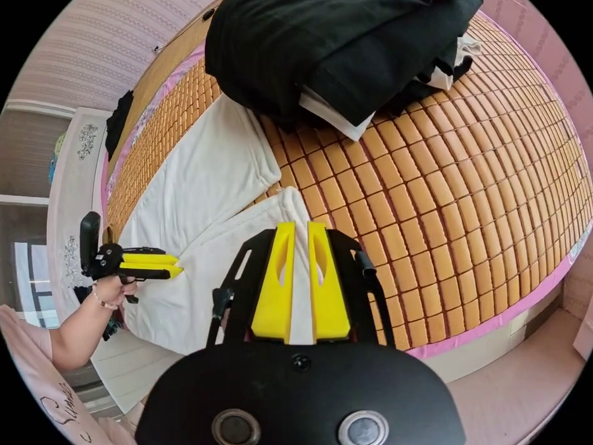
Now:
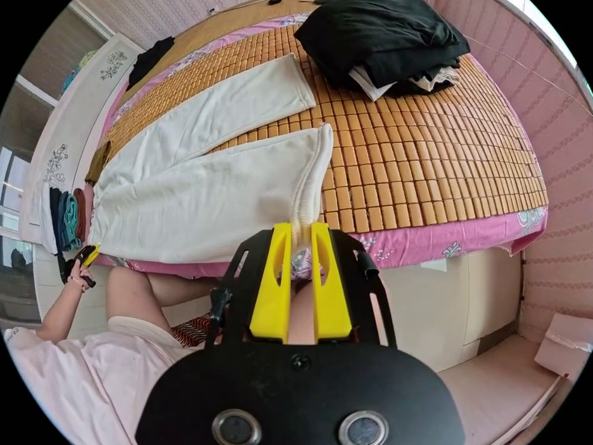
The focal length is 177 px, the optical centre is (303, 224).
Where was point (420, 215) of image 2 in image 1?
[441, 326]
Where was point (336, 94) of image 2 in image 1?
[296, 145]
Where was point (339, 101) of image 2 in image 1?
[303, 157]
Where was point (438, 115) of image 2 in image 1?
[469, 128]
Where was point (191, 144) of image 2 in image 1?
[168, 246]
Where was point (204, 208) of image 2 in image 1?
[203, 323]
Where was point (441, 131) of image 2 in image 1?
[478, 165]
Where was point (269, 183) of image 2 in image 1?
hidden
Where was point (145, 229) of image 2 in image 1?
[166, 326]
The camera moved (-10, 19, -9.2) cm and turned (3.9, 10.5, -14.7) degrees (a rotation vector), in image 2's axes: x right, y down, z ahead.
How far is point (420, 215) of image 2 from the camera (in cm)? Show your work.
Match in image 1: (441, 326)
Lens distortion: too large to triangulate
Estimated depth ~ 26.5 cm
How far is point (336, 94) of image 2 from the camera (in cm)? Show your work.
Match in image 1: (296, 145)
Lens distortion: too large to triangulate
Estimated depth ~ 33.2 cm
